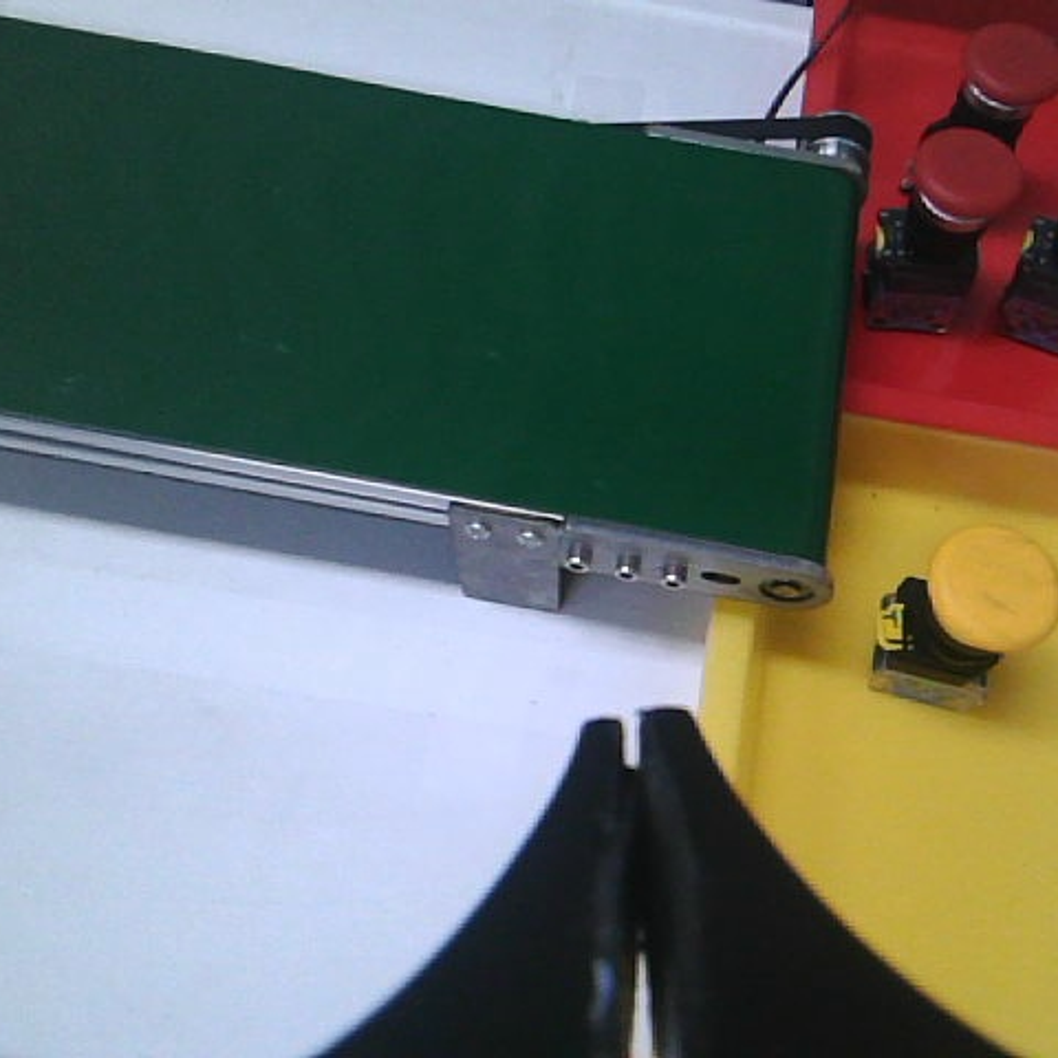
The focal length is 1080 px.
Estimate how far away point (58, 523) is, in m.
0.37
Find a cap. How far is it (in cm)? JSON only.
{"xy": [995, 585], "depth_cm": 30.2}
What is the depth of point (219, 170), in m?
0.35
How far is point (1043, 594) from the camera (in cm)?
30.2
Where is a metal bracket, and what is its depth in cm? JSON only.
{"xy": [505, 549], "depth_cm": 33.0}
